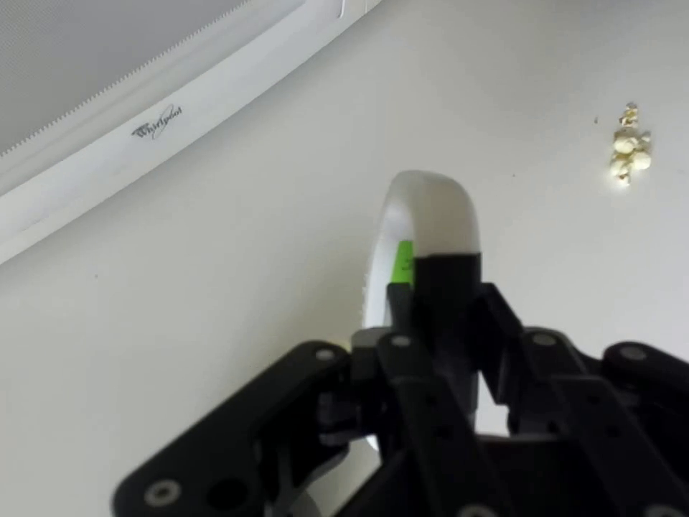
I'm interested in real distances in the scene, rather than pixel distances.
Going straight from the spot at pixel <624, 168> to the spot at pixel <58, 26> covers 43 centimeters.
Subtracting the depth of the spot at pixel <58, 26> from that of the spot at pixel <268, 322> gives 8 centimeters.
The distance between the lens and the spot at pixel <609, 47> is 50 centimeters.
From the lens, the spot at pixel <624, 168> is about 44 centimeters away.
The spot at pixel <414, 30> sits deeper in the scene than the spot at pixel <285, 322>, by 11 centimeters.
